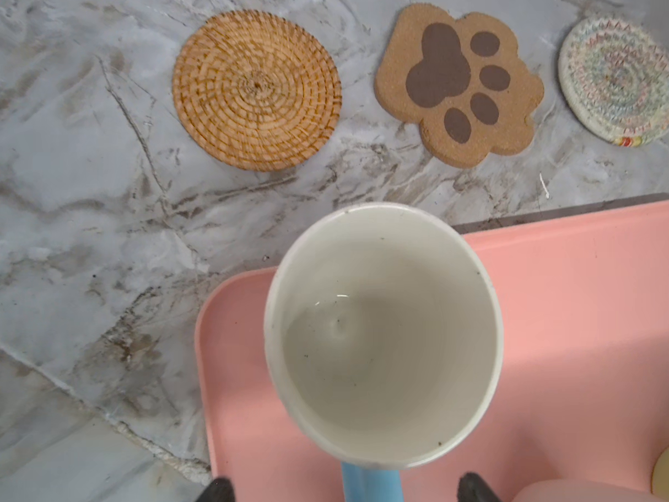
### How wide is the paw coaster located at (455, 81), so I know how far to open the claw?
11.8 centimeters wide.

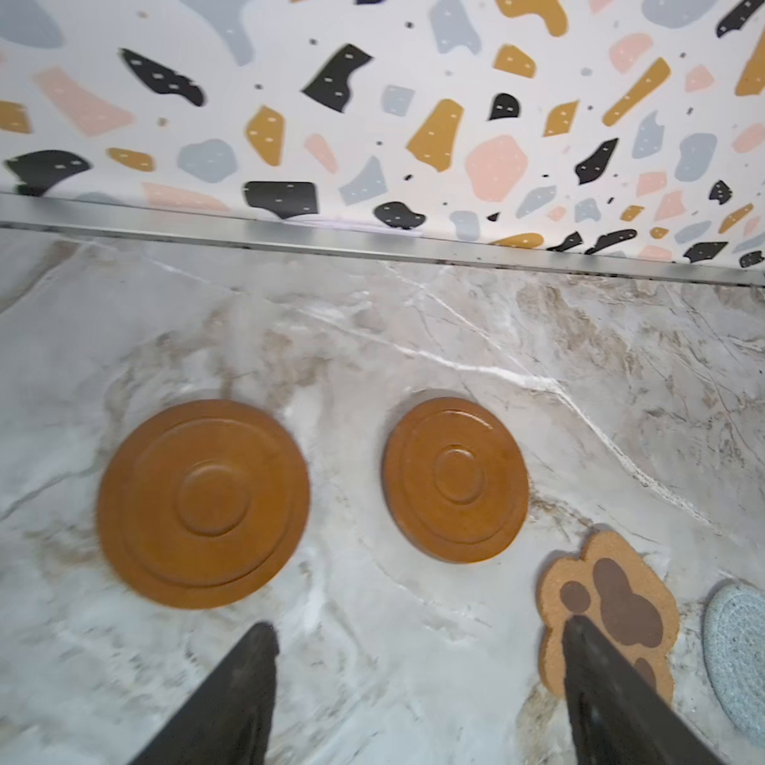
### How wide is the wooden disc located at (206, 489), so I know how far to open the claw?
10.7 centimeters wide.

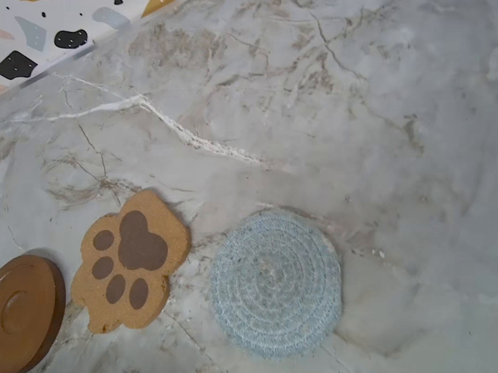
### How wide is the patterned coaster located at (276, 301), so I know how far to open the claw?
10.2 centimeters wide.

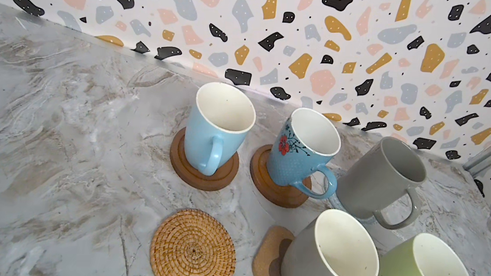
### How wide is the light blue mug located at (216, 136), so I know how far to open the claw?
7.3 centimeters wide.

